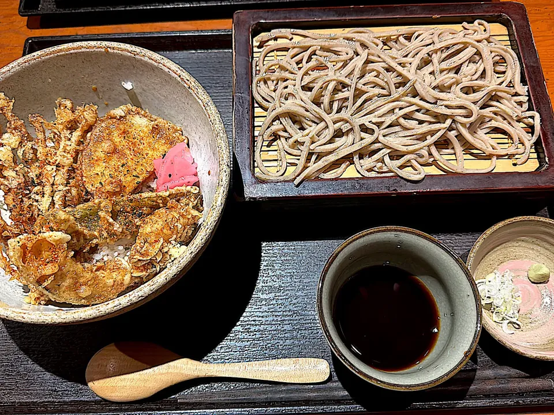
The direct distance between the ceramic bowl at (437, 282) and the surface at (299, 278) works out to 9 cm.
In this image, the depth of the pink pickled garnish is roughly 36 cm.
In this image, the depth of the tempura piece at (112, 216) is roughly 35 cm.
Of the surface at (496, 12) and the wooden spoon at (172, 369), nearest the camera position is the wooden spoon at (172, 369).
The ceramic bowl at (437, 282) has a depth from the camera of 34 cm.
